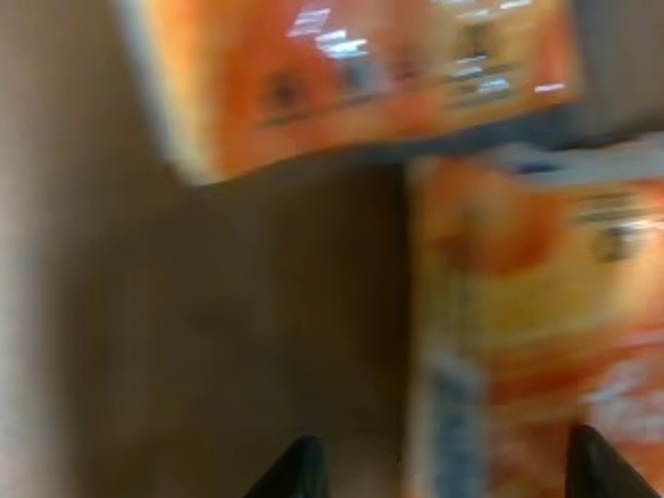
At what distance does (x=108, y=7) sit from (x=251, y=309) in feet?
0.150

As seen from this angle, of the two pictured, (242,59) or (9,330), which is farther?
(9,330)

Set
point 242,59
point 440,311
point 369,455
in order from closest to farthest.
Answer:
1. point 242,59
2. point 440,311
3. point 369,455

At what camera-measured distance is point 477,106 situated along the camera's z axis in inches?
3.33

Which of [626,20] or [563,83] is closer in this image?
[563,83]

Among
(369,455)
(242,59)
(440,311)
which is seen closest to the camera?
(242,59)

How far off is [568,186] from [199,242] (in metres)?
0.052

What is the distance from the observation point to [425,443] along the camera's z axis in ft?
0.338

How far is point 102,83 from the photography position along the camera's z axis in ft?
0.316

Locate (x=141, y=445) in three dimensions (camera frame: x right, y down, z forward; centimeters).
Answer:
(-2.7, 2.8, 10.7)

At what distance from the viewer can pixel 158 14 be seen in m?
0.071

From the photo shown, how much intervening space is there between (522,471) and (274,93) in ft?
0.188

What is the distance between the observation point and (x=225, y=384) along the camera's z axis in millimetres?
109

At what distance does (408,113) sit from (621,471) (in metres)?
0.048

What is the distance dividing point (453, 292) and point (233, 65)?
0.131 ft

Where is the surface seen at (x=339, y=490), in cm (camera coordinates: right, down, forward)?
(0.2, 4.0, 11.9)

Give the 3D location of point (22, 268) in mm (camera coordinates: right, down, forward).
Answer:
(-40, 2, 98)

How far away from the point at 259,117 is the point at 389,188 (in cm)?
4.0

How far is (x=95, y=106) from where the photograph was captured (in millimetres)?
97

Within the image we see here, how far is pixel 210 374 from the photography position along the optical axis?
0.354 ft

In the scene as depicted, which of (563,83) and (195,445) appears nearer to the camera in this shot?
(563,83)

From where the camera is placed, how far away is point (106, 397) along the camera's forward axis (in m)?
0.104

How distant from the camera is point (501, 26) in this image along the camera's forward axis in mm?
84
